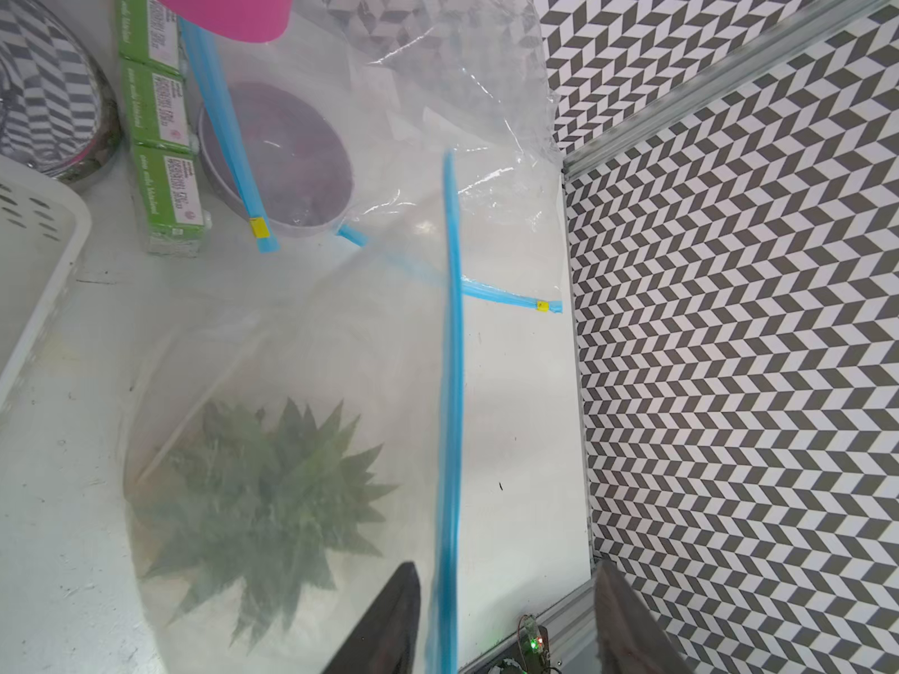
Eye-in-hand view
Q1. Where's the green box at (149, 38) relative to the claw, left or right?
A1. Left

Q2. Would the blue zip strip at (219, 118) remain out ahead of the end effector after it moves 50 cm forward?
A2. No

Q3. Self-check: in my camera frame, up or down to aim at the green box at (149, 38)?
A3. Up

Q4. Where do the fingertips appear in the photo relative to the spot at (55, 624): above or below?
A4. Above

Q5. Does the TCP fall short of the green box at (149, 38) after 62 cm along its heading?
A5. No

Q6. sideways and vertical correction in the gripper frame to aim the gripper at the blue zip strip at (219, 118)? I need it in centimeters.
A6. 20.3 cm left and 11.1 cm up

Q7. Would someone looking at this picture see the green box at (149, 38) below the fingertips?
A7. No

